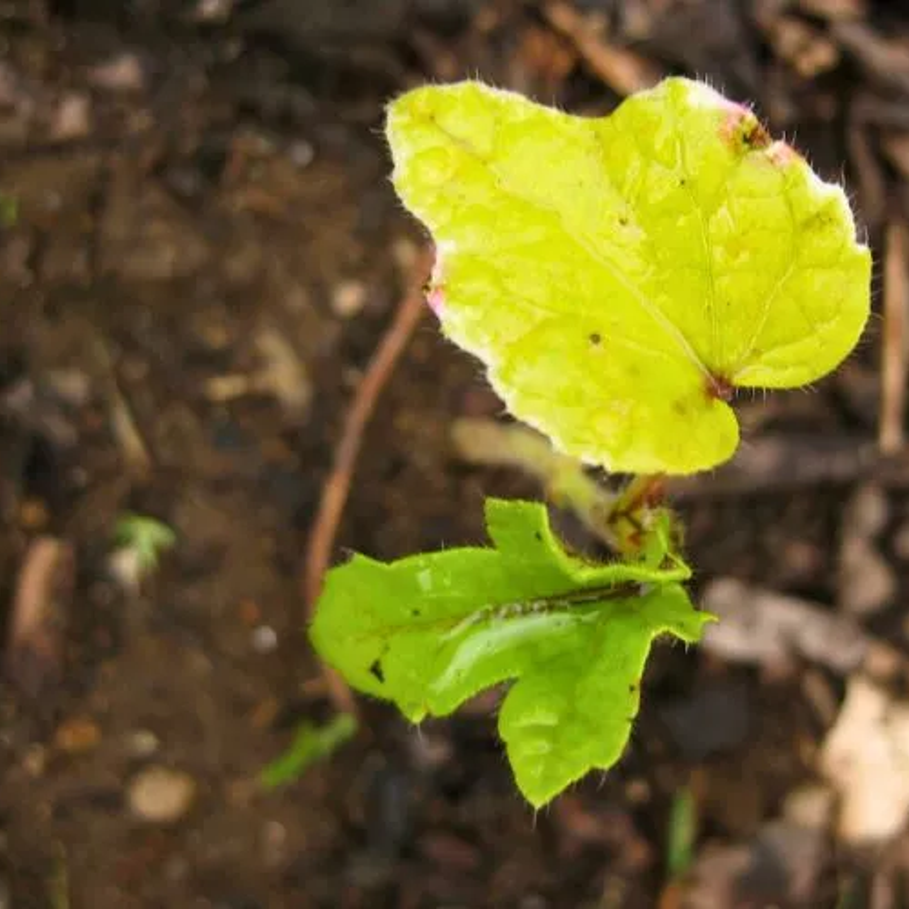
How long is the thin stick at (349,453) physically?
Approx. 4.4 cm.
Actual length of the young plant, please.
Approx. 5.0 cm.
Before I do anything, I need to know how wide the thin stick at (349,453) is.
Approx. 0.2 cm.
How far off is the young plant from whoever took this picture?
Approx. 14.0 cm.
